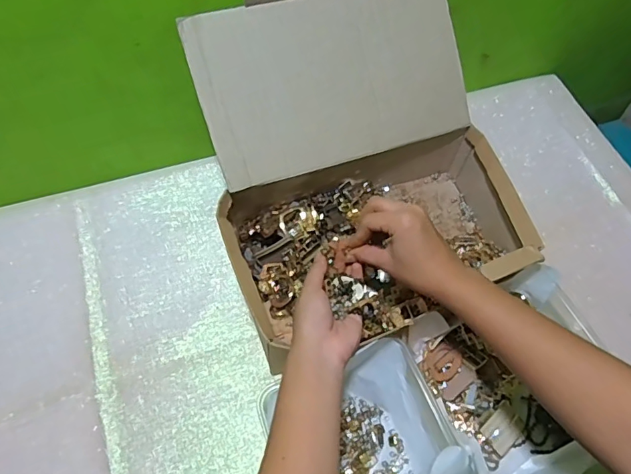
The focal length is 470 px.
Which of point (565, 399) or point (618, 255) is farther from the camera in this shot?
point (618, 255)

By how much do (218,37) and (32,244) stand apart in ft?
1.198

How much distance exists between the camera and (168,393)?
54.0 centimetres

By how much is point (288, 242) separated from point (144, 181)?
0.816 ft

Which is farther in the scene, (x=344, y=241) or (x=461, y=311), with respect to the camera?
(x=344, y=241)

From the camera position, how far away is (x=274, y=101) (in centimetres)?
55.1

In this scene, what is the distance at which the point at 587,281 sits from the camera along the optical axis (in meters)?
0.610

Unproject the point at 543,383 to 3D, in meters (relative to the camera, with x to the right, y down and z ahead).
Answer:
(0.176, 0.113, 0.354)

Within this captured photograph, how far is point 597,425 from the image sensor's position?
12.81 inches

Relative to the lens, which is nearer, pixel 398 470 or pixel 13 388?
pixel 398 470

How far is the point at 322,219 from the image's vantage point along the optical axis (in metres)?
0.588

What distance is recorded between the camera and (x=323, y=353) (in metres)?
0.412

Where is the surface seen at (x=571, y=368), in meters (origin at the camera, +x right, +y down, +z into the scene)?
(0.194, 0.099, 0.346)

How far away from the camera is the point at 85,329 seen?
1.902 feet

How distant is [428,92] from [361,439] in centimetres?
41.2

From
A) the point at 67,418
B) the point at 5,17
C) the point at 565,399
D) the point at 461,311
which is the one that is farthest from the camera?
the point at 67,418

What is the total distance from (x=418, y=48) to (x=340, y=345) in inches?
14.46

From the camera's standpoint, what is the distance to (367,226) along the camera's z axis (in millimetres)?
443

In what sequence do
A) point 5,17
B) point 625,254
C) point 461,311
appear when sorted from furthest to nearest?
point 625,254 > point 5,17 > point 461,311

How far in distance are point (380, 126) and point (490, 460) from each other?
0.400 metres

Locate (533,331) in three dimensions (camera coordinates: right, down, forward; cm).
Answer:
(17.6, 7.6, 37.0)

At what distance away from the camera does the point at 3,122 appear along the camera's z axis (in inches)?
22.60

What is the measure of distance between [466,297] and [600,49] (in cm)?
71.3
